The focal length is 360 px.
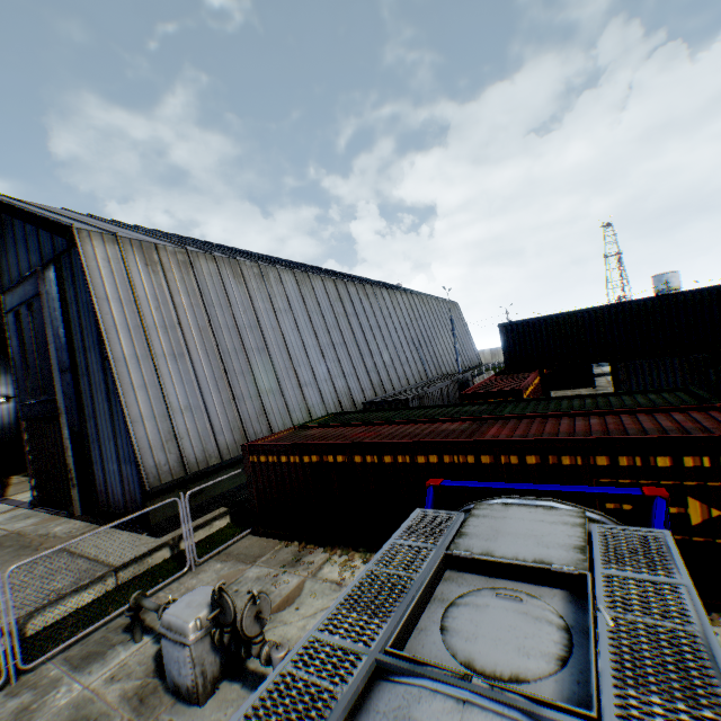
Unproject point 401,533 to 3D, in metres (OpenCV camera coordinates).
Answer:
(0.49, 2.07, 4.32)

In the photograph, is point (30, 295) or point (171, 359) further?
point (30, 295)

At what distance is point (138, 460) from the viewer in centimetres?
1177

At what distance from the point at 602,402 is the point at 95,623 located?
14.0 metres

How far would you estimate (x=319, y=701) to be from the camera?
7.60 feet

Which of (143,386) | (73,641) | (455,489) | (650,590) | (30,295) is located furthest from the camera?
(30,295)

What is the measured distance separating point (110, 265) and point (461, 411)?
13.8 meters

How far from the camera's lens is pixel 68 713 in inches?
239

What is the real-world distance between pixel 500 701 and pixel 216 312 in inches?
664

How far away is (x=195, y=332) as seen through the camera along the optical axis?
15.3 metres

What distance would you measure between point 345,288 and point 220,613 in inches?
927

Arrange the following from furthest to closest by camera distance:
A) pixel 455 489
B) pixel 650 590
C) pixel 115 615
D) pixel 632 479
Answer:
pixel 115 615 > pixel 632 479 > pixel 455 489 > pixel 650 590

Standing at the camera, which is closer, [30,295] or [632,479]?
[632,479]

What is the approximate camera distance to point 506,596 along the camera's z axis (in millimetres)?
3201

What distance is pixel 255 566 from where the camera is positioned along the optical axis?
9859mm

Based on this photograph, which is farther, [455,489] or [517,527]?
[455,489]

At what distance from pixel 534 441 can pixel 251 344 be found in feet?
45.6

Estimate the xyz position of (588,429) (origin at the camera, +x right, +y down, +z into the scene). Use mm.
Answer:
(4877, 1481, 7707)

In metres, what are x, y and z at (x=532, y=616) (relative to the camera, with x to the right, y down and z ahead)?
(1.39, 2.08, 2.92)

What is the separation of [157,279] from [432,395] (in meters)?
14.3

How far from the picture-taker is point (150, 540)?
11469 millimetres

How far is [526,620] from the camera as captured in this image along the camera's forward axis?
9.50 feet

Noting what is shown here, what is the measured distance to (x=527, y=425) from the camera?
29.2ft
